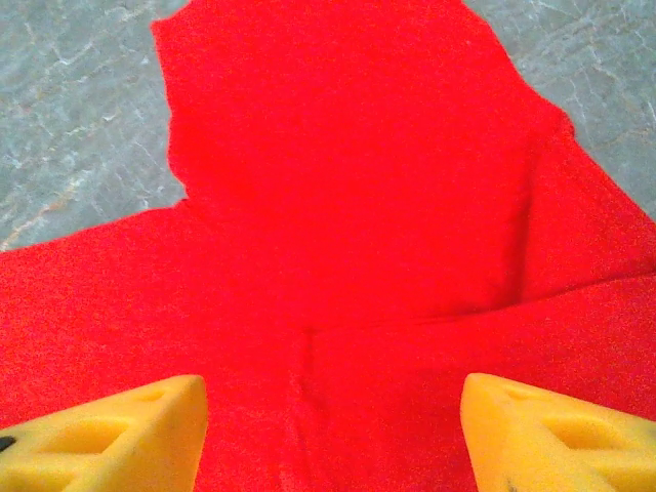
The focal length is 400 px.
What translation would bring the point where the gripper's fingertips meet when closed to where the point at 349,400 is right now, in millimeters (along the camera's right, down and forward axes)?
(7, 36, 88)

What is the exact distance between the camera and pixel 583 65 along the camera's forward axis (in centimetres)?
17.7

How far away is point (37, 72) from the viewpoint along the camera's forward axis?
29.2 cm

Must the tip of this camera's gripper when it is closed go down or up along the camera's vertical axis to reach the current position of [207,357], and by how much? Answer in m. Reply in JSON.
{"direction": "down", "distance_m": 0.024}

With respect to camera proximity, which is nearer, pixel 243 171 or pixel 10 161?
pixel 243 171

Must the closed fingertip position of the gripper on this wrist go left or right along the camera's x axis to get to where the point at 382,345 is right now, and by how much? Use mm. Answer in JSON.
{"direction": "right", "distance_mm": 22}

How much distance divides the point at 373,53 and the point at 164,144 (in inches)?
5.34

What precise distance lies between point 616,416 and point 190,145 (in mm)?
226

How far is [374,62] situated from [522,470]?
0.629 ft

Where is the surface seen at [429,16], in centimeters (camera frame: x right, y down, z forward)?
(4.9, -11.4, 20.0)

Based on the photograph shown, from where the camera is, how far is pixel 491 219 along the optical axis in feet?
0.58

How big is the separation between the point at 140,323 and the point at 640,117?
0.26 metres

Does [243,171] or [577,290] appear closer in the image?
[577,290]

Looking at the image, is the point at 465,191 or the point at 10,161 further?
the point at 10,161

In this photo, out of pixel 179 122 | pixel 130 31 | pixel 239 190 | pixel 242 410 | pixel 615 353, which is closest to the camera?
pixel 615 353

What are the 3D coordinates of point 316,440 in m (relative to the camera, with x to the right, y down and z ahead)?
(-0.007, 0.090, 0.182)

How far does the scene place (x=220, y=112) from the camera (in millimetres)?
229

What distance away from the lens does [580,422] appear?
7.0cm

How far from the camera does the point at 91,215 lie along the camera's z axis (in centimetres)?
25.5

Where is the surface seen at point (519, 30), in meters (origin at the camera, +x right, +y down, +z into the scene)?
(0.089, -0.101, 0.188)

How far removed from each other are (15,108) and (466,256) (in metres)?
0.33

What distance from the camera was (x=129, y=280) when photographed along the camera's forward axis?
0.759 feet

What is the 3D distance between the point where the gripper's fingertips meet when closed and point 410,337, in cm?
9.1

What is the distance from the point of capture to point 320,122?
0.21 meters

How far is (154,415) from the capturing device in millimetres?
71

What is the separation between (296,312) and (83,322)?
5.47 inches

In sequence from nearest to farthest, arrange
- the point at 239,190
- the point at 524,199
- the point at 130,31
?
the point at 524,199 → the point at 239,190 → the point at 130,31
